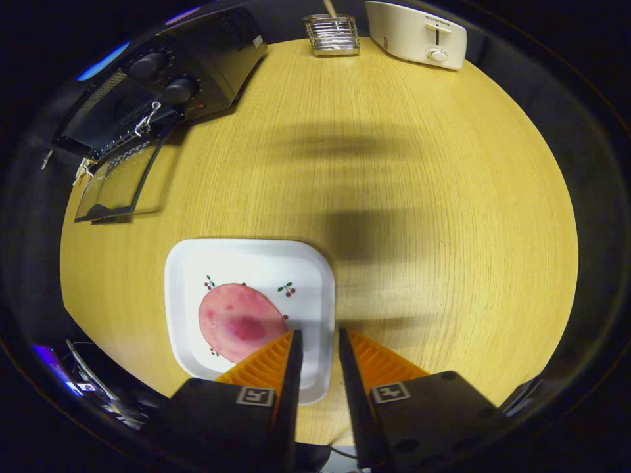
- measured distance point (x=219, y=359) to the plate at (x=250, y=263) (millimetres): 118
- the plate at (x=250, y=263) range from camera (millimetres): 169
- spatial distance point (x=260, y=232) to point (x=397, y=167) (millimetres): 136
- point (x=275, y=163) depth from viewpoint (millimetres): 187
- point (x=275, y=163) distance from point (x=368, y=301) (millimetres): 160
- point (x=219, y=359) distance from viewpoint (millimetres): 154
